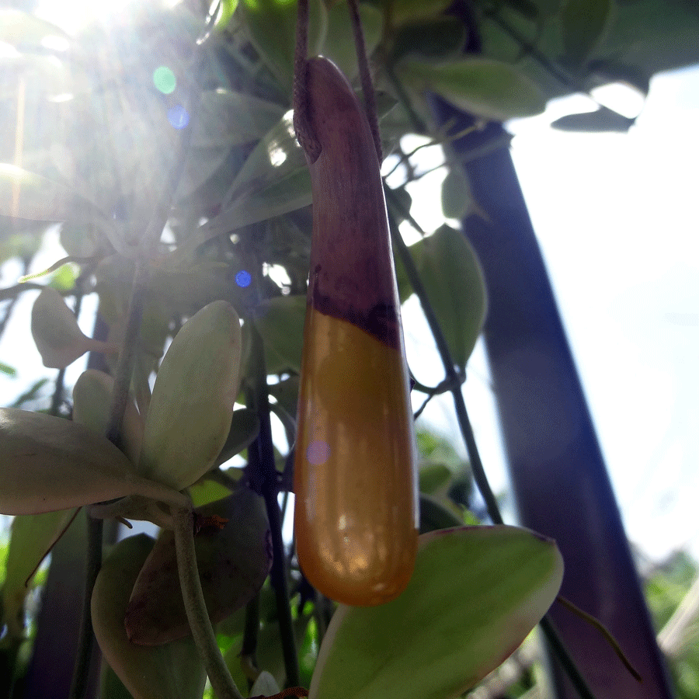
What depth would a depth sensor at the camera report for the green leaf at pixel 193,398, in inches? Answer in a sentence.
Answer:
In camera coordinates, the green leaf at pixel 193,398 has a depth of 4.6 inches.
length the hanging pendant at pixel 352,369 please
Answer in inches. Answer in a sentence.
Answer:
Based on the photo, the length of the hanging pendant at pixel 352,369 is estimated at 2.6 inches.
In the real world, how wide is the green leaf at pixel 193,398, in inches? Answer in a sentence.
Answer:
Measured across, the green leaf at pixel 193,398 comes to 0.5 inches.
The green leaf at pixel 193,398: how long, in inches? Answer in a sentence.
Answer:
The true length of the green leaf at pixel 193,398, not its pixel size, is 1.1 inches.
